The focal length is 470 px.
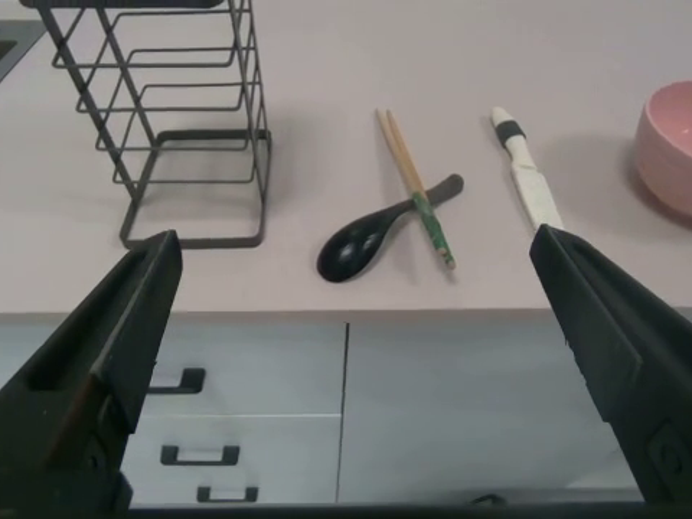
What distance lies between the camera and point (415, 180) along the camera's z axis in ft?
1.32

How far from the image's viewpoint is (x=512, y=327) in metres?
0.38

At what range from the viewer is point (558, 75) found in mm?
591

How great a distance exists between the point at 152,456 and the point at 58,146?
0.43 m

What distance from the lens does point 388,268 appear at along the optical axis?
1.179ft

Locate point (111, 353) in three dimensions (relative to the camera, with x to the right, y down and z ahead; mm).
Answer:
(-42, 17, 82)

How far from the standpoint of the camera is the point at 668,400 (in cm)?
7.9

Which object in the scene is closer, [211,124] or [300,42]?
[211,124]

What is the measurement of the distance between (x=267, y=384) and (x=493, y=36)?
55.0cm

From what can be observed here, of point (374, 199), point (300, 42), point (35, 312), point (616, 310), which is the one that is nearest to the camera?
point (616, 310)

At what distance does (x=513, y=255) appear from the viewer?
37.6cm

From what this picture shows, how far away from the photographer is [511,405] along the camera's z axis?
0.53 metres

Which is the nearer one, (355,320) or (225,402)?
(355,320)

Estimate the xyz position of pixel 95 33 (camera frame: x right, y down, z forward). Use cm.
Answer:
(-33.4, -30.1, 60.9)

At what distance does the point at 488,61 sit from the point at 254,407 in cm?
50.7

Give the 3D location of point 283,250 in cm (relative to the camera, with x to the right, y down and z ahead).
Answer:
(-5.0, -0.7, 36.5)

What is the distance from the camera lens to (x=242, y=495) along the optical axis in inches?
32.10

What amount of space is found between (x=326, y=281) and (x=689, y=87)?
0.37 metres

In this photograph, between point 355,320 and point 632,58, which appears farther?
point 632,58

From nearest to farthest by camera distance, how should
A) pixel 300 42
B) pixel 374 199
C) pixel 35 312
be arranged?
pixel 35 312 → pixel 374 199 → pixel 300 42

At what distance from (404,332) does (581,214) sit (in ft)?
0.62

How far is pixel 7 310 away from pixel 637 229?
0.50m

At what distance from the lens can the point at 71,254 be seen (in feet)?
1.16
